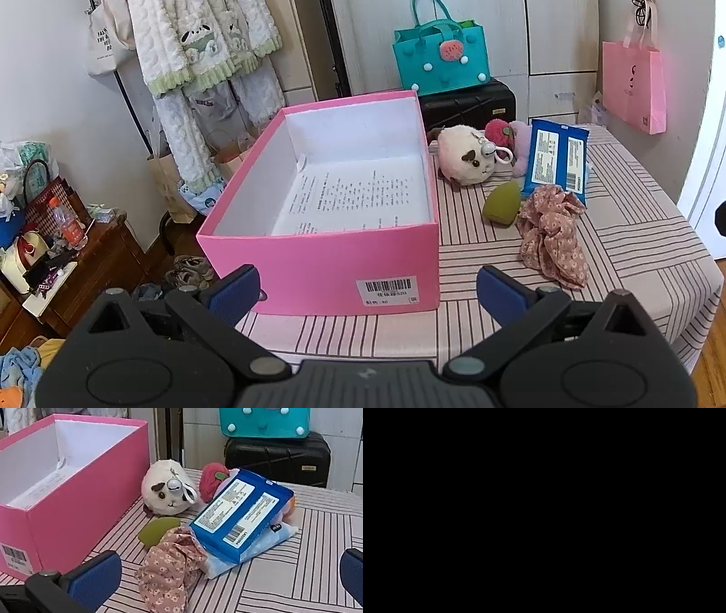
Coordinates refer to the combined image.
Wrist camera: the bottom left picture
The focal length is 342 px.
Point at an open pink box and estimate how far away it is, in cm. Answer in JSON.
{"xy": [83, 498], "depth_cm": 35.9}
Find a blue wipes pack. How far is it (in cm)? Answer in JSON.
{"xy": [243, 521], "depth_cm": 38.9}
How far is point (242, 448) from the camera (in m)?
1.063
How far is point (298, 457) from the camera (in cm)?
103.9
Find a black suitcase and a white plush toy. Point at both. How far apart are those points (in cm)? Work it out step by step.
Black suitcase: pixel (277, 456), depth ≈ 104.6 cm
White plush toy: pixel (167, 495), depth ≈ 43.7 cm
Difference in the image plane ≈ 24.3 cm
Depth difference = 104.6 - 43.7 = 60.9 cm
Straight-line distance = √(difference in the image plane² + depth difference²) = √(24.3² + 60.9²) = 65.6 cm
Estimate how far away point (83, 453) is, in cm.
55.5
